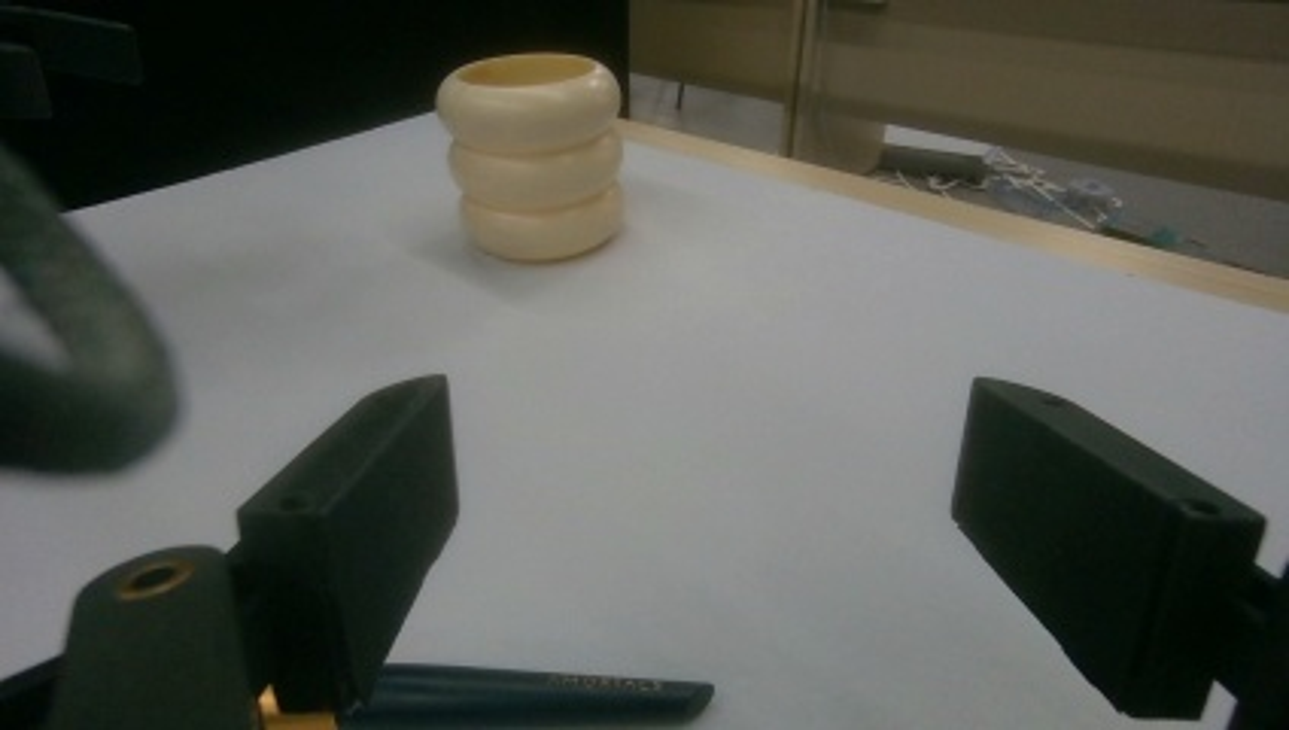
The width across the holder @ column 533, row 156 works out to 97 mm.
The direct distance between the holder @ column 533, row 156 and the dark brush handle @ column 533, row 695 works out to 270 mm.
